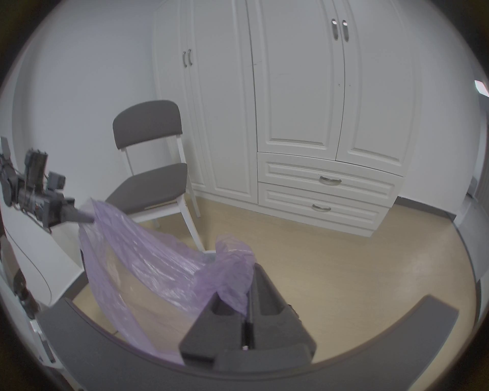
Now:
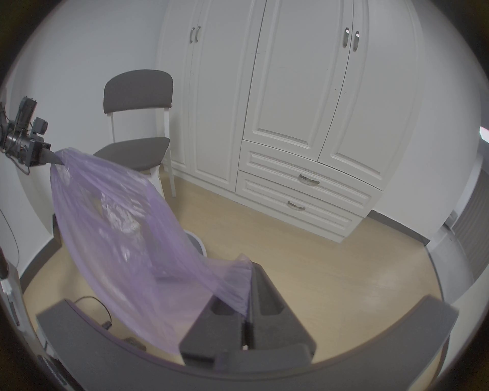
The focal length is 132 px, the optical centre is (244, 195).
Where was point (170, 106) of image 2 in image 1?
[180, 132]
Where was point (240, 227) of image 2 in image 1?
[269, 237]
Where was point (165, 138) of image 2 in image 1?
[182, 164]
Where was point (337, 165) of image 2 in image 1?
[356, 160]
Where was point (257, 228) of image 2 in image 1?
[286, 236]
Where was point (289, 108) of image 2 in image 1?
[298, 113]
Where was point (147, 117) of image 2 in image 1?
[159, 145]
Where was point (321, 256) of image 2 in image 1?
[354, 254]
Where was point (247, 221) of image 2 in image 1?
[275, 231]
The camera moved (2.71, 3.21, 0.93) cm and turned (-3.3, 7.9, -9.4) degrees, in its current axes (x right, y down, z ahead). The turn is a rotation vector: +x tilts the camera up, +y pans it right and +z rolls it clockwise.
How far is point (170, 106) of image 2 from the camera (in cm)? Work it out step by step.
In image 1: (180, 132)
Lens distortion: too large to triangulate
Estimated depth ~ 54.9 cm
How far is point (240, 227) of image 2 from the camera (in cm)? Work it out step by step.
In image 1: (269, 237)
Lens distortion: small
Without the rotation = (269, 237) rotated by (3.3, -7.9, 9.4) degrees = (244, 230)
Disparity in x = 244 - 240 = 4 px, too small to triangulate
Estimated depth ~ 77.5 cm
